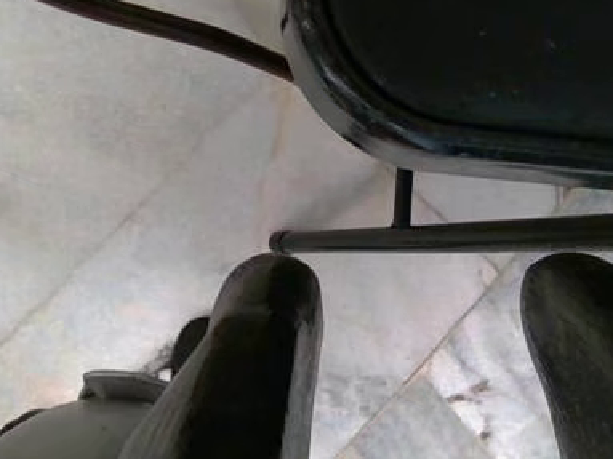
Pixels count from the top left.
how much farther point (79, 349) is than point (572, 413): 22.4 inches
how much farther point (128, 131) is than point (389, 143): 15.7 inches
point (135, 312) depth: 25.7 inches
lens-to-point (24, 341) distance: 25.6 inches
